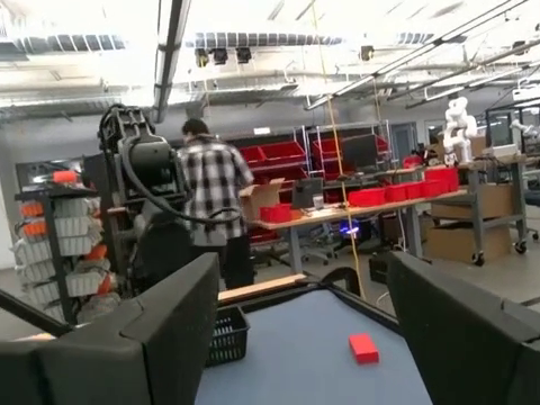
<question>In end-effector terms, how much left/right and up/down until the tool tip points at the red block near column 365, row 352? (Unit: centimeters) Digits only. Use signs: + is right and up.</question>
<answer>12.1, -30.7</answer>
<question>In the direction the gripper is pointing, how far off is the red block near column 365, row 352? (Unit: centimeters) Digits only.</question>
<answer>29.6</answer>
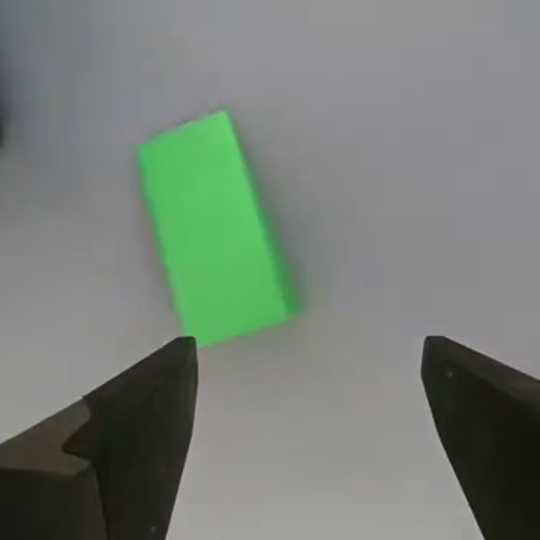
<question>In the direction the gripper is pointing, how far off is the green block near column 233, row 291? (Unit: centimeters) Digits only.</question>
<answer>4.1</answer>
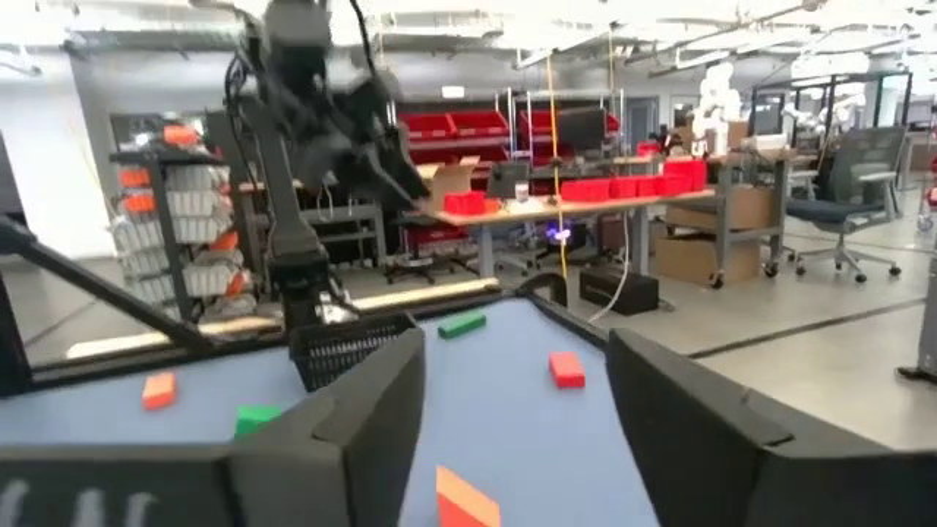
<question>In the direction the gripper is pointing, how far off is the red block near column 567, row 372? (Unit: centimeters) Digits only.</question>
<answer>34.2</answer>
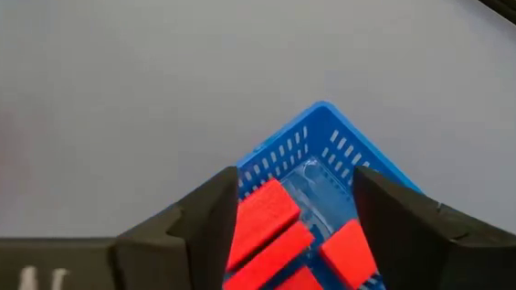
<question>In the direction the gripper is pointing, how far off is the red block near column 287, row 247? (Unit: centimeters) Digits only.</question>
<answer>4.5</answer>
